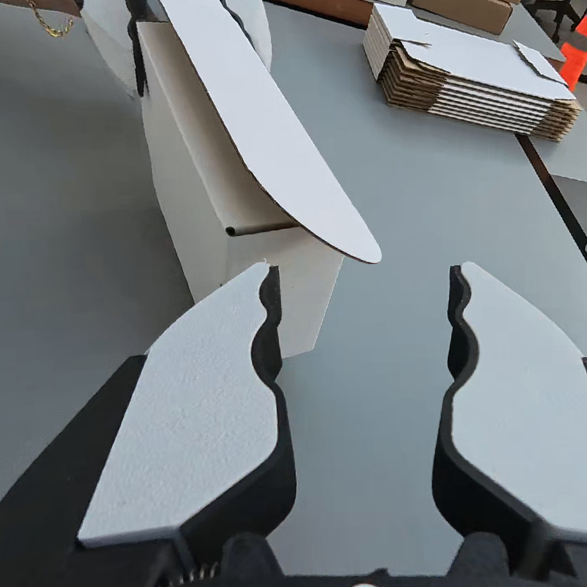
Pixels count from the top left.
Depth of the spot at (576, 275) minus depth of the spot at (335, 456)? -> About 14.0cm further away.
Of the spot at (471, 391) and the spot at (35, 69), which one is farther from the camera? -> I'd go with the spot at (35, 69).
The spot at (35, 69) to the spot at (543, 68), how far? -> It's about 57.2cm.
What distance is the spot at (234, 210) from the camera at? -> Estimated at 16.8cm.
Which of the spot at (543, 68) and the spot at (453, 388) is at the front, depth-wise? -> The spot at (453, 388), I think.
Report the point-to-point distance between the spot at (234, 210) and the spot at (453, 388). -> Straight line: 11.0cm.
